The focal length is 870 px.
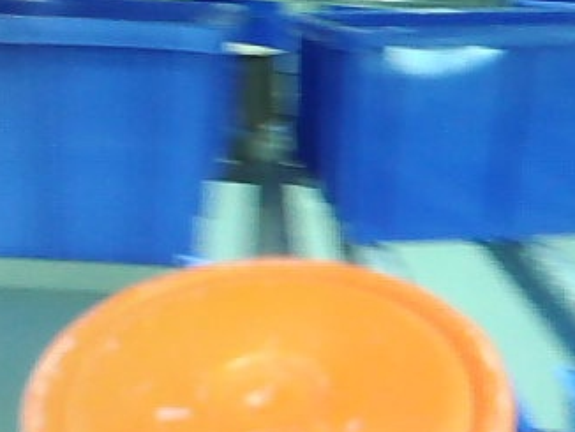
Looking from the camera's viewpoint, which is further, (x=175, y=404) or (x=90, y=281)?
(x=90, y=281)

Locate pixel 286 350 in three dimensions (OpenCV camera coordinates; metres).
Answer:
(0.000, 0.014, 0.088)

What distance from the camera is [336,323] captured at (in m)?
0.09

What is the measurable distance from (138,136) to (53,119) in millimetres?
52

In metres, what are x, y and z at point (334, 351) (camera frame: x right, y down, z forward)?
(0.005, 0.014, 0.088)

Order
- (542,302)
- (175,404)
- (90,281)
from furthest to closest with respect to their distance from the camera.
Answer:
(542,302), (90,281), (175,404)

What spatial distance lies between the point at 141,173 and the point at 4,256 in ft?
0.35

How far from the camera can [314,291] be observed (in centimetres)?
9.5

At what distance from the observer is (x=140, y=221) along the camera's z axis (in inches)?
21.97

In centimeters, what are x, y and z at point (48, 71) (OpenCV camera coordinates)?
(-14.3, -8.6, 52.3)

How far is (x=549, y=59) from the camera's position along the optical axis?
2.223 ft

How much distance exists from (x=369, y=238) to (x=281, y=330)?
0.60 metres

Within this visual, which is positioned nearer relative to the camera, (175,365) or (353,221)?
(175,365)

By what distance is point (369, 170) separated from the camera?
68.6 centimetres

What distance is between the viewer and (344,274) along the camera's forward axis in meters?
0.10

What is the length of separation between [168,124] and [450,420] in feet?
1.55

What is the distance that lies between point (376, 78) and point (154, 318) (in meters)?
0.59

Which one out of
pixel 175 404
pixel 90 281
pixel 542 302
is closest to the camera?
pixel 175 404

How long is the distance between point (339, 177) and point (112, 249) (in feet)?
0.67

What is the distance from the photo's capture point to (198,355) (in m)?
0.09

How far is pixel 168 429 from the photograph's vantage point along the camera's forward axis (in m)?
0.08

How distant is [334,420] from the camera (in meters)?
0.08

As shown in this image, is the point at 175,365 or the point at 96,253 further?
the point at 96,253
